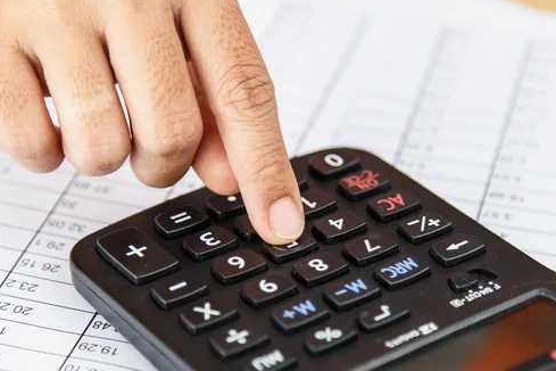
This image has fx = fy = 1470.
Can u tell how long the blue mrc button at pixel (401, 272) is
Report lengths in centimeters. Number only.
Answer: 1.4
How long is the percent button at pixel (328, 339) in actual size in centimeters? Number only.
Answer: 1.3
How long is the number key at pixel (320, 269) physically in centimeters? Number only.
Answer: 1.4
Let me check the distance from the number key at pixel (320, 269) to the percent button at pixel (328, 339). Report lengths in centimeters. Number only.
Answer: 2.8
